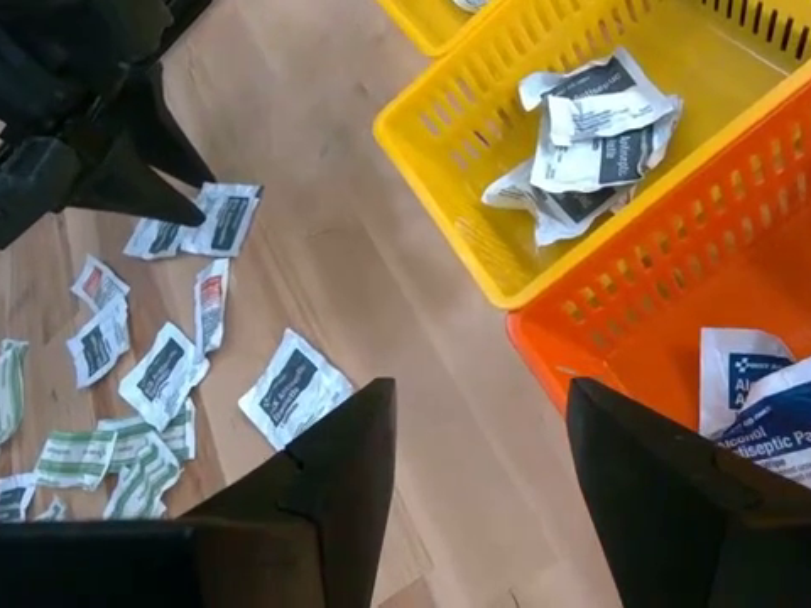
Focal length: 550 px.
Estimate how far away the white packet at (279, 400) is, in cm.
29.8
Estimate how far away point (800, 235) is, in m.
0.189
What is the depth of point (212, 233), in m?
0.353
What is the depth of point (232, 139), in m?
0.379
